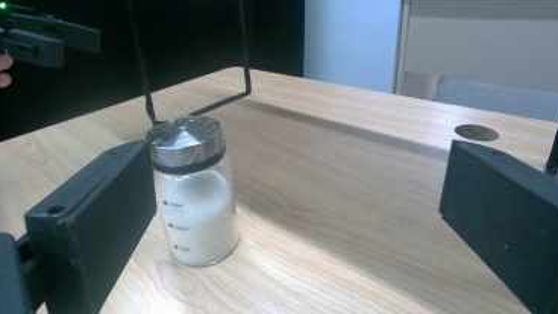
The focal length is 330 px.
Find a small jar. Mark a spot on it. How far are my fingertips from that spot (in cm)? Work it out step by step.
Where the fingertips would meet: at (294, 150), depth ≈ 11.2 cm
Small jar: at (193, 184), depth ≈ 28.8 cm
Ahead = object depth - fingertip depth = 28.8 - 11.2 = 17.6 cm
Right of the fingertips ≈ -7.4 cm
Down from the fingertips ≈ 3.9 cm
Total distance = sqrt(ahead^2 + right^2 + down^2) = sqrt(17.6^2 + (-7.4)^2 + 3.9^2) = 19.5 cm
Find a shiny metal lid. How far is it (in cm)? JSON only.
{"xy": [187, 138], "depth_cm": 28.5}
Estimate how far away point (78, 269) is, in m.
0.063
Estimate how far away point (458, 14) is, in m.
1.548
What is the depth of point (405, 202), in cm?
39.6
